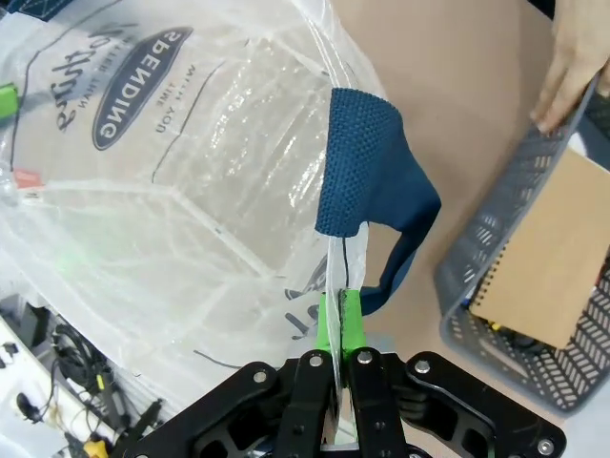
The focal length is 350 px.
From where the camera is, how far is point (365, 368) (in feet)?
0.322

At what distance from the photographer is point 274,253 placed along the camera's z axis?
378mm

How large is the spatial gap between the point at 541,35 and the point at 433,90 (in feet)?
0.567

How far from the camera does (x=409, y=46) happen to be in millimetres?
333

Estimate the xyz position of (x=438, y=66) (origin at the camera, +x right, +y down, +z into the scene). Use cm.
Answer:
(14.0, -18.4, 33.1)

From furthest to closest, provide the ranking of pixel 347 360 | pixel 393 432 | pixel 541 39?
pixel 541 39 → pixel 347 360 → pixel 393 432

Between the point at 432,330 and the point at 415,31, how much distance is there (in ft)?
1.135

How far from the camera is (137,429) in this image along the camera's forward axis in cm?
51.4

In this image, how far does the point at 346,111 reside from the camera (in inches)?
4.51

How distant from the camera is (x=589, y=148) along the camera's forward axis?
1.040ft

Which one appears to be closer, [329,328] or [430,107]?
[329,328]

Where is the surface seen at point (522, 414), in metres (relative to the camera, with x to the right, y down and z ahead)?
(0.057, 0.048, 0.072)

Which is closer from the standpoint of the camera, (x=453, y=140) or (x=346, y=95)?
(x=346, y=95)

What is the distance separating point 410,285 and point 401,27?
294 millimetres

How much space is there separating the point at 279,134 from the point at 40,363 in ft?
2.528

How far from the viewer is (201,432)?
81 millimetres

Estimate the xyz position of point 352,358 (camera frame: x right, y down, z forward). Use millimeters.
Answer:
(13, 39, 106)

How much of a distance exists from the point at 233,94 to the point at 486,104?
280 millimetres

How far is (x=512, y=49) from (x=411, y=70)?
5.15 inches

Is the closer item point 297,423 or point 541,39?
point 297,423

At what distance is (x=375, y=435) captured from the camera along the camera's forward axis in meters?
0.072

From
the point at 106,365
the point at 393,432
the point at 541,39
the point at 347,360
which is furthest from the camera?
the point at 106,365

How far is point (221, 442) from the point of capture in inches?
3.44
